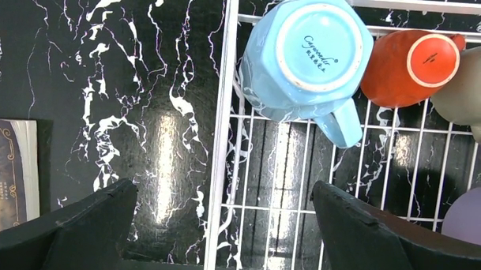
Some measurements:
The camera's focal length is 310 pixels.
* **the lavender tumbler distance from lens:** 290 mm
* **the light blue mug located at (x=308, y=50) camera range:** 168 mm
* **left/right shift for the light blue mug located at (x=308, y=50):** 45 mm to the right
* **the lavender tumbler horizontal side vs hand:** Right
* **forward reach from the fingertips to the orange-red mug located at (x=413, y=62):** 108 mm
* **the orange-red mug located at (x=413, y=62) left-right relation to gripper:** Right
